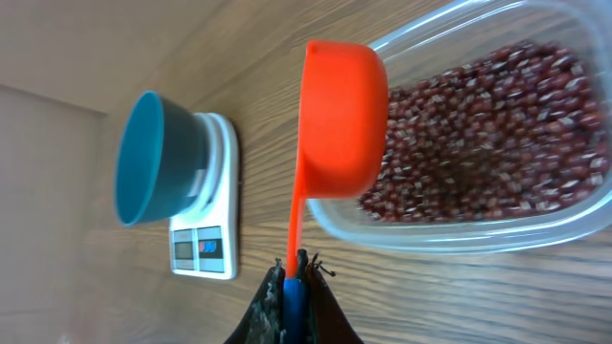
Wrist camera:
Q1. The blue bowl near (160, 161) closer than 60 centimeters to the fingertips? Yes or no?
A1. yes

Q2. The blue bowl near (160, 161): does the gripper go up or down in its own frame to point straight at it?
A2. In gripper coordinates, the vertical direction toward the blue bowl near (160, 161) is down.

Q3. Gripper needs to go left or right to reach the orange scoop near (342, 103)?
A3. Looks like right.

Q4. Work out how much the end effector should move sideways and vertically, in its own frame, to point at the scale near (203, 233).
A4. The alignment correction needed for the scale near (203, 233) in the gripper's own frame is 13.1 centimeters to the left and 16.8 centimeters down.

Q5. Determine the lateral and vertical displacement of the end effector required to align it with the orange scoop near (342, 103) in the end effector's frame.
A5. Go 1.3 centimeters to the right and 4.9 centimeters up.

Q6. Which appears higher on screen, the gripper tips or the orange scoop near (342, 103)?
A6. The orange scoop near (342, 103) is higher in the image.

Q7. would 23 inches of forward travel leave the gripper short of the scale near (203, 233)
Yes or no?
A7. no

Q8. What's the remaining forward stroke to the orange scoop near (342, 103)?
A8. 2.8 centimeters more.

